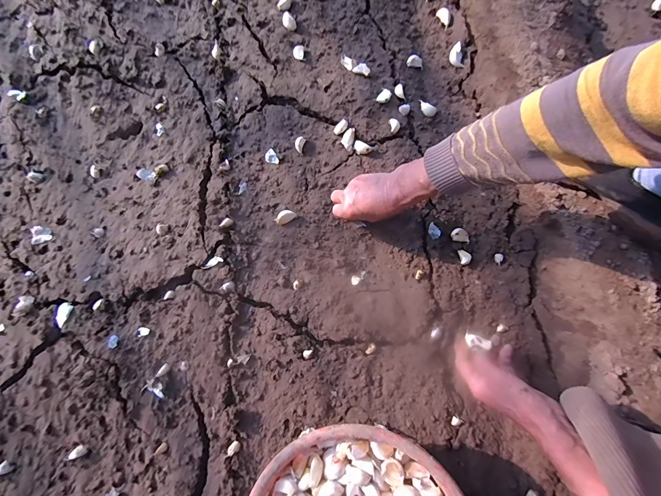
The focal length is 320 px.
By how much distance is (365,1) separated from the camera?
0.651 metres

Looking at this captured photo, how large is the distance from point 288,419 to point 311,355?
0.106 meters

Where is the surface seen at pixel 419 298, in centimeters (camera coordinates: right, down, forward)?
(14.2, 8.0, 50.4)

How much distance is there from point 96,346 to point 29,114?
45.9 cm

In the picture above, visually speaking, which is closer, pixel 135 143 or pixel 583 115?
pixel 583 115

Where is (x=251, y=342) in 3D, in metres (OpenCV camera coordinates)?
(-0.127, 0.151, 0.504)

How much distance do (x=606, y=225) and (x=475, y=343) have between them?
27.2 cm

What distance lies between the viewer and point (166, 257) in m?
0.516

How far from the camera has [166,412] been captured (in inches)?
19.31

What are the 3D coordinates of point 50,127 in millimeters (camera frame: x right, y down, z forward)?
(-520, -223, 586)

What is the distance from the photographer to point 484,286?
521 millimetres

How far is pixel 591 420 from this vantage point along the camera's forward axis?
1.010 feet

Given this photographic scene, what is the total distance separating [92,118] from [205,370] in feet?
1.651

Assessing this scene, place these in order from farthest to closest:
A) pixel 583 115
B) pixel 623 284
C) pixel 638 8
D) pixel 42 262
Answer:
pixel 638 8
pixel 42 262
pixel 623 284
pixel 583 115

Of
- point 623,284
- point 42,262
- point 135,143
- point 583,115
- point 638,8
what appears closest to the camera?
point 583,115

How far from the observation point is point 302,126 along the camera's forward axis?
0.571 meters

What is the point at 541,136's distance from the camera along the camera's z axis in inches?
11.78

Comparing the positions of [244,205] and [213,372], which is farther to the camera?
[244,205]

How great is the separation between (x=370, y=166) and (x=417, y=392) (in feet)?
1.249

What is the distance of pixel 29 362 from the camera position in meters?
0.485

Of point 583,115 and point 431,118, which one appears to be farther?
point 431,118

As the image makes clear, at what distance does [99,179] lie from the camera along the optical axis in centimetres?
56.4

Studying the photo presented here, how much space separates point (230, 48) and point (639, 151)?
2.153 ft
